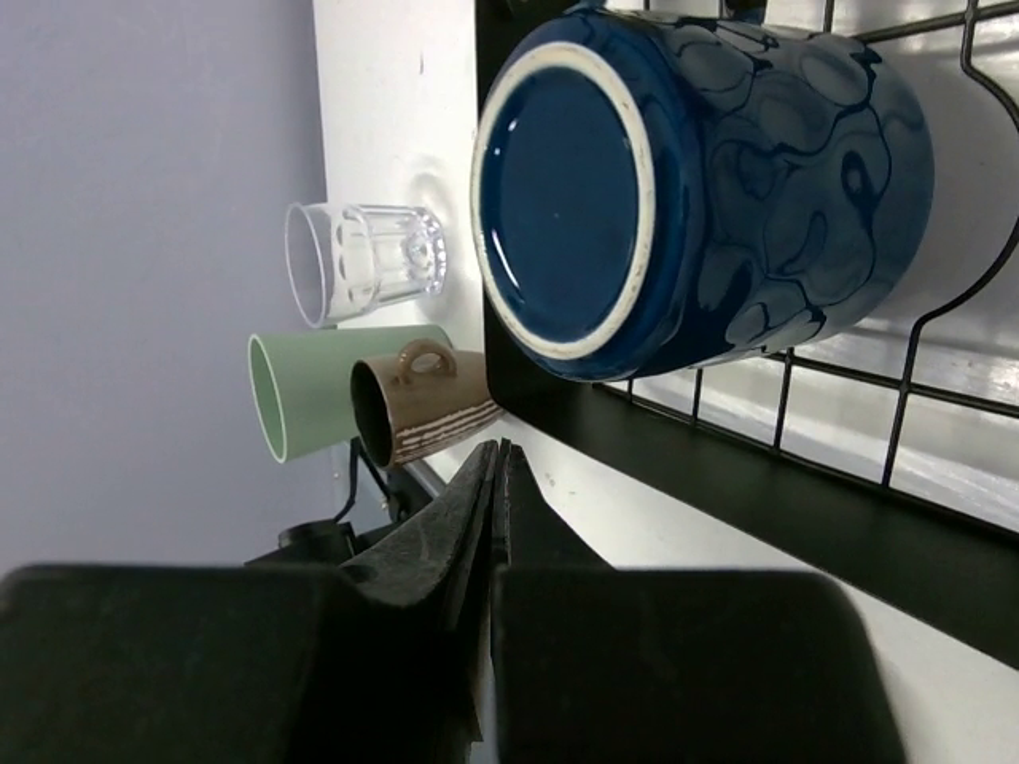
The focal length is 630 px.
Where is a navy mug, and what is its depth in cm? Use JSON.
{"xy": [702, 191], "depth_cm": 11.5}
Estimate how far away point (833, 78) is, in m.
0.135
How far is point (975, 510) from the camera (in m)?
0.180
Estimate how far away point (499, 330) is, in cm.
25.8
